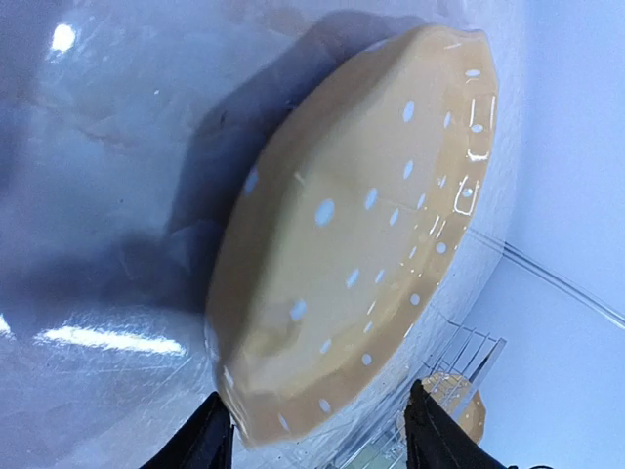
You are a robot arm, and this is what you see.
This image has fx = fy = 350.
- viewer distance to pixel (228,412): 0.091 m
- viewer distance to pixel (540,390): 0.750 m
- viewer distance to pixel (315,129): 0.083 m
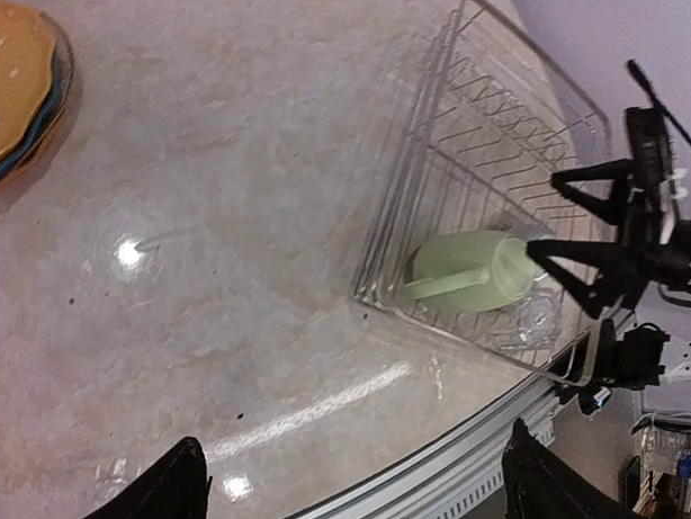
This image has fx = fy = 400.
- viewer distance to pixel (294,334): 0.372 m
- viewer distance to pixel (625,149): 0.577 m
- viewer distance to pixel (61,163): 0.294 m
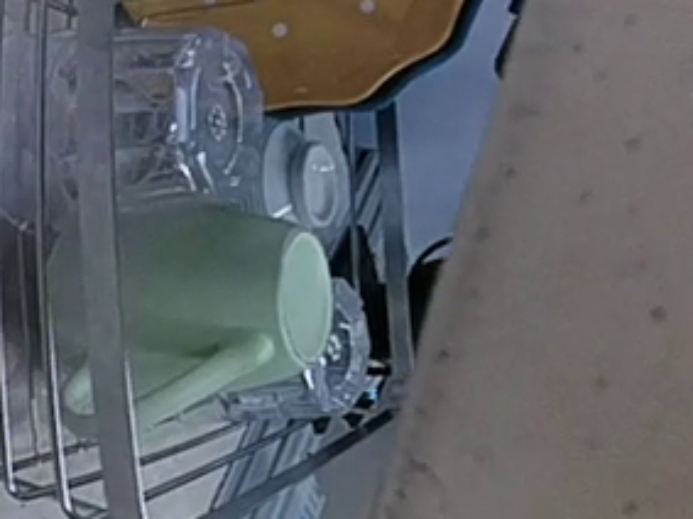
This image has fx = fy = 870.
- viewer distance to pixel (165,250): 0.326 m
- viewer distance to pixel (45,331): 0.346 m
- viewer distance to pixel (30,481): 0.360 m
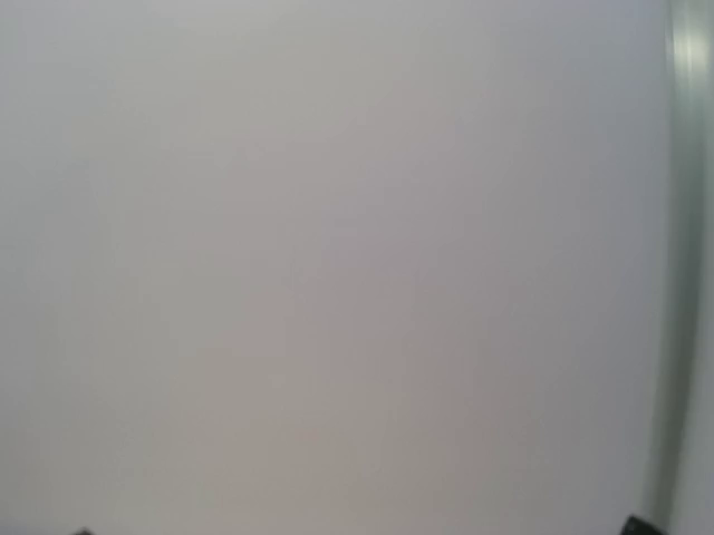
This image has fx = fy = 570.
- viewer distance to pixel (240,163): 0.613 m
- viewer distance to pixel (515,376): 0.627 m
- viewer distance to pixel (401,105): 0.573 m
